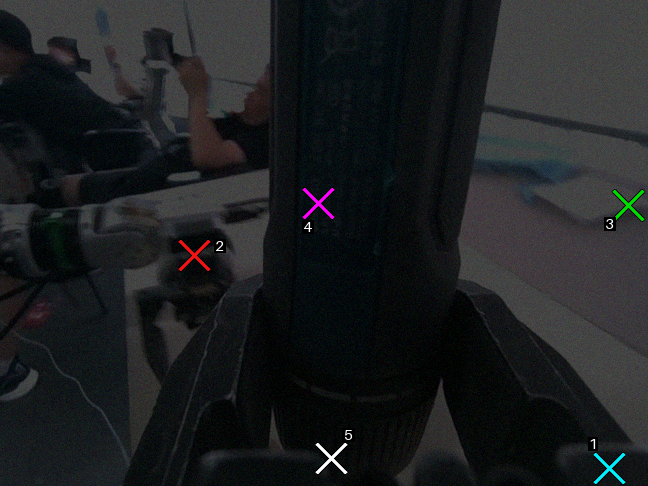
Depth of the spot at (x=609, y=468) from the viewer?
0.048 metres
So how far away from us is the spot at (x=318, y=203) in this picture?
0.062 metres
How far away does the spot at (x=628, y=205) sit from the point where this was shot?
0.549 metres
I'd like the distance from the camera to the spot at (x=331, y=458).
0.080 metres
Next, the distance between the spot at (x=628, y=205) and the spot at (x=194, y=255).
0.573 metres
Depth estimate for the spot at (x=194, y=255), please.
0.336 metres
